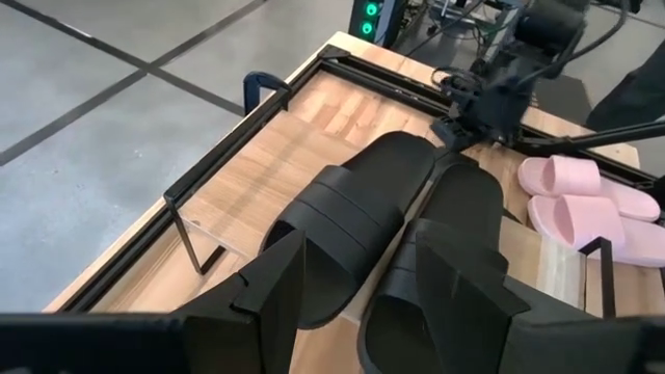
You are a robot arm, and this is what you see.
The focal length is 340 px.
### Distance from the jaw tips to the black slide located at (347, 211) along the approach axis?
0.175 m

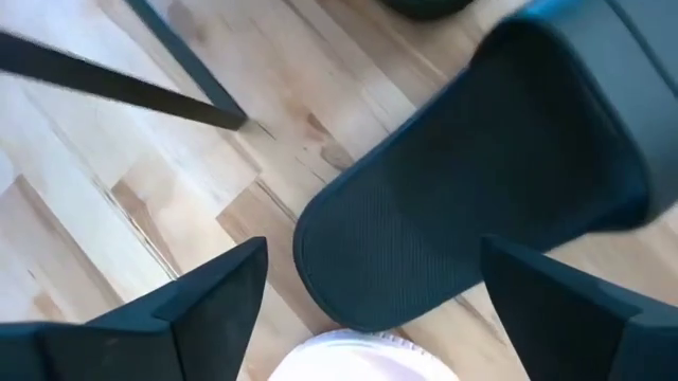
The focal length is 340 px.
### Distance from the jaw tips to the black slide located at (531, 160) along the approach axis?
0.055 m

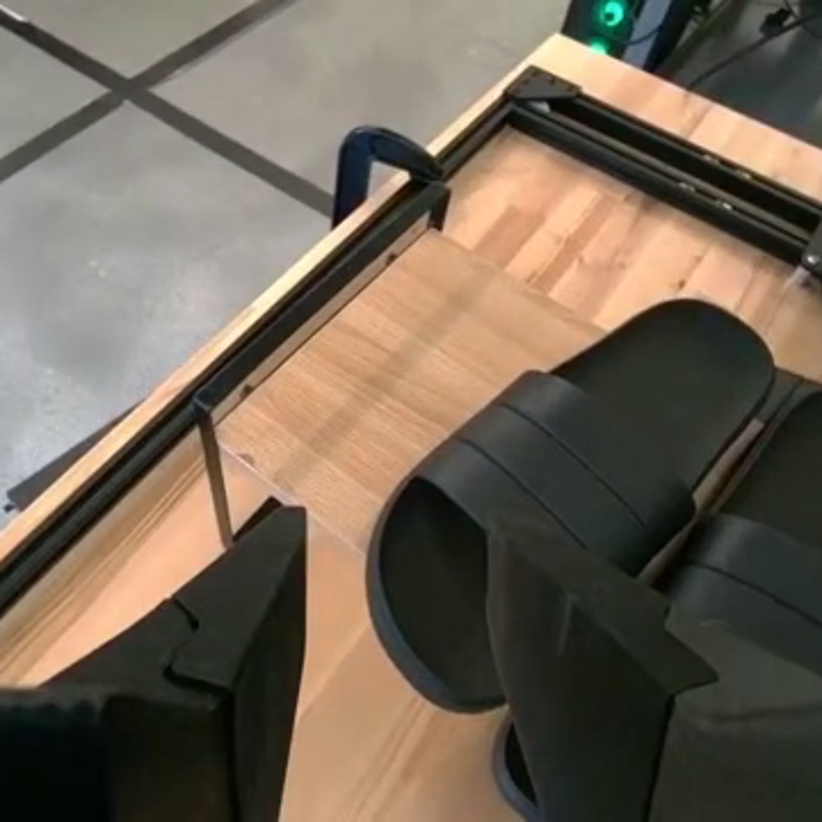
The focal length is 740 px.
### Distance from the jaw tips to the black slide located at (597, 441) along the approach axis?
0.191 m

